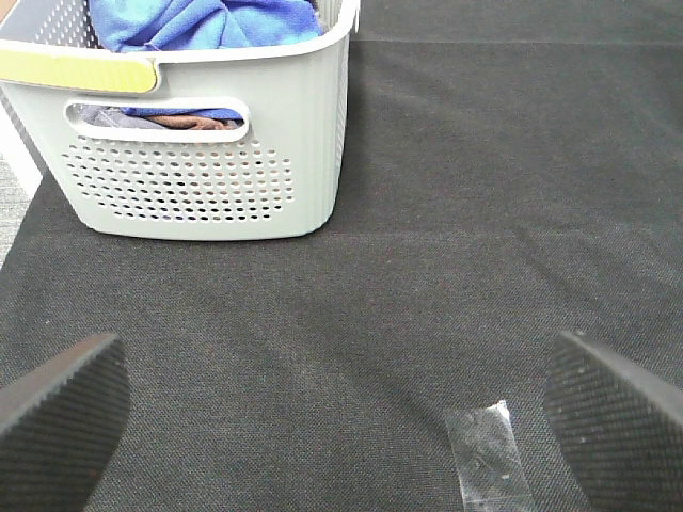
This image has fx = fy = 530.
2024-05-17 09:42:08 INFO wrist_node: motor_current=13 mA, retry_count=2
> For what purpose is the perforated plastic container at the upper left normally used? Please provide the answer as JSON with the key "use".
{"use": "holding and carrying laundry or other household items"}
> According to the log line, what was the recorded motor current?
13 mA
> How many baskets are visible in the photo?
One basket
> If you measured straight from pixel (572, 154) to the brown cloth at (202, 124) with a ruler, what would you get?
38 centimetres
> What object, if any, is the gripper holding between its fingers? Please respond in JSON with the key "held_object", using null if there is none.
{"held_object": null}
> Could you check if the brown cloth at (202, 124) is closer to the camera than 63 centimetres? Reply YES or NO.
YES
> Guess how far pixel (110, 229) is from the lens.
46 centimetres
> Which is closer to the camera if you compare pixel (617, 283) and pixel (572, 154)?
pixel (617, 283)
